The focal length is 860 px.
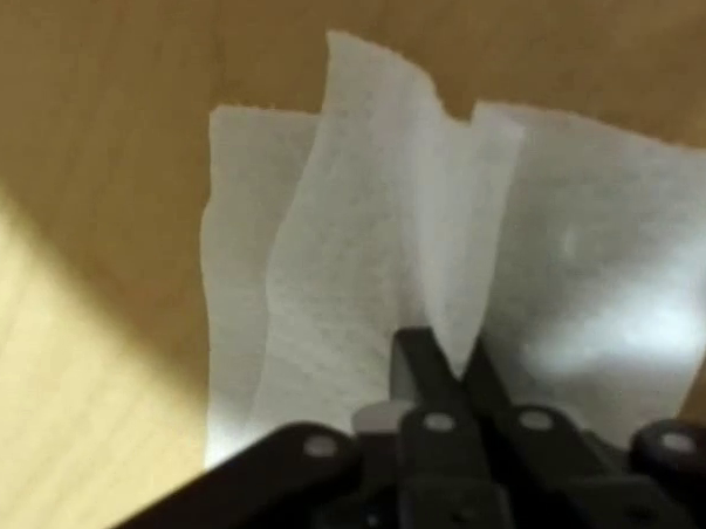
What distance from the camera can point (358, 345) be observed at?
0.185 m

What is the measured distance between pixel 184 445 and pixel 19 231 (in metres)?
0.083

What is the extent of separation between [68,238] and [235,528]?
0.159 meters

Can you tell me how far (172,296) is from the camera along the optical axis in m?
0.221

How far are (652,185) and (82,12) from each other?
147mm

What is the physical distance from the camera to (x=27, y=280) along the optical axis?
0.832 feet

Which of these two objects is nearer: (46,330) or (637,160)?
(637,160)

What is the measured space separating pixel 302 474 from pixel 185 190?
0.114 m

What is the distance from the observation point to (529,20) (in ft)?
0.520

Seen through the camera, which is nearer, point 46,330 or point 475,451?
point 475,451

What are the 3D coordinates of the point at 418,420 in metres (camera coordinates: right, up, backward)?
(0.010, -0.024, -0.129)

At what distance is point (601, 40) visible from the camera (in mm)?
153

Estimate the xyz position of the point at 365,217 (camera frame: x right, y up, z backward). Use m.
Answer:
(0.002, 0.010, -0.181)

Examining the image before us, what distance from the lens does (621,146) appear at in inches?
6.05

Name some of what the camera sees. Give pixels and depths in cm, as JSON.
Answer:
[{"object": "white napkin", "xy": [343, 238], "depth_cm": 18.4}, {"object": "tan wooden table", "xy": [97, 95], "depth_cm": 22.2}]

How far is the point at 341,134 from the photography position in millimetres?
182

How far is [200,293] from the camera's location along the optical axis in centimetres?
21.5

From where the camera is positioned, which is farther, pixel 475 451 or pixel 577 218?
pixel 577 218
